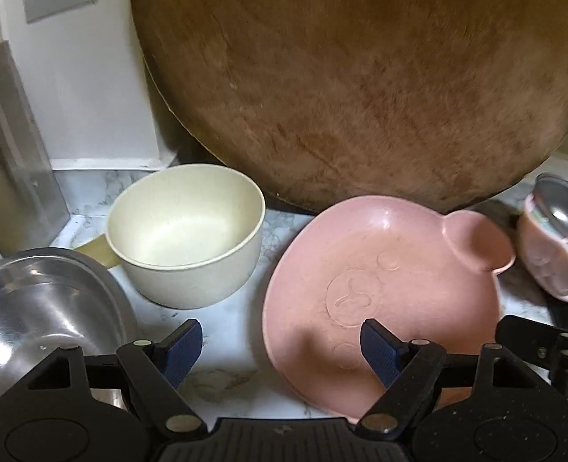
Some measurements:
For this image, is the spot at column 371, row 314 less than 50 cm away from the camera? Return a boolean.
true
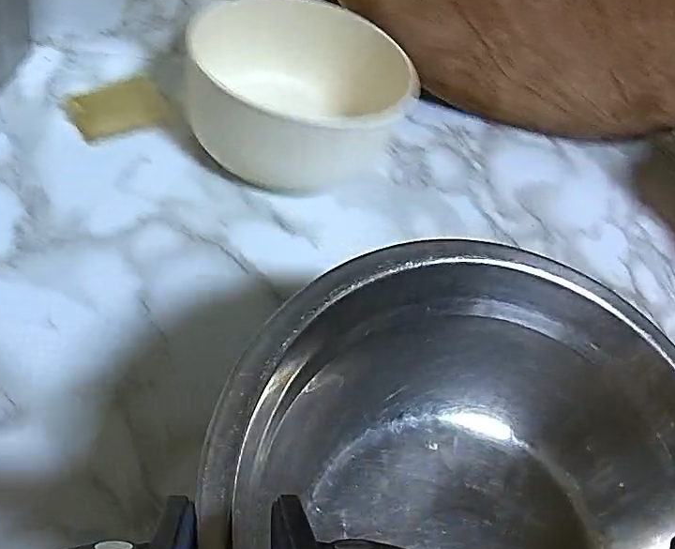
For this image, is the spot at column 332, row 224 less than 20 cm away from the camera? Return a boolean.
false
